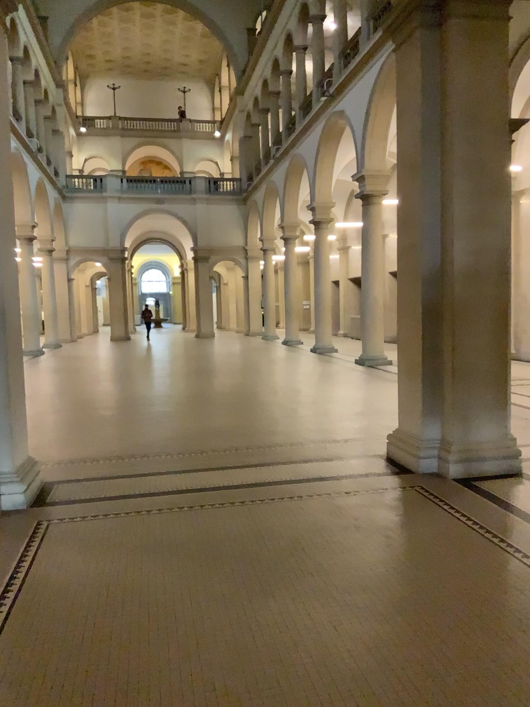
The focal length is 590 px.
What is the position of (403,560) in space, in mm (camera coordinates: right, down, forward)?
(826, 1276, 3488)

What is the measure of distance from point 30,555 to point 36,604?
0.64 meters

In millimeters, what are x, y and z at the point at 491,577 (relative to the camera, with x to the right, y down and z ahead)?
(1261, 1283, 3256)

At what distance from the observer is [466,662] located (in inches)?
98.0

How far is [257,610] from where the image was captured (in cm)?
297

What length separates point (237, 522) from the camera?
4195mm

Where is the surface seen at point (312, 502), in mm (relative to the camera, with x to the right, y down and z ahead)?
(372, 1215, 4551)

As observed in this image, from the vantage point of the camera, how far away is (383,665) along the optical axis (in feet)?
8.17

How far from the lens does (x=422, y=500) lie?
4523 mm

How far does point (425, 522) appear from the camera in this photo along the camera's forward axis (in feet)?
13.4

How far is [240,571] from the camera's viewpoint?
341 cm

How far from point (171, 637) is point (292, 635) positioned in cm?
57

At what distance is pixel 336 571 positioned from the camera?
3.37m

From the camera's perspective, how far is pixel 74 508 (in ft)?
14.6
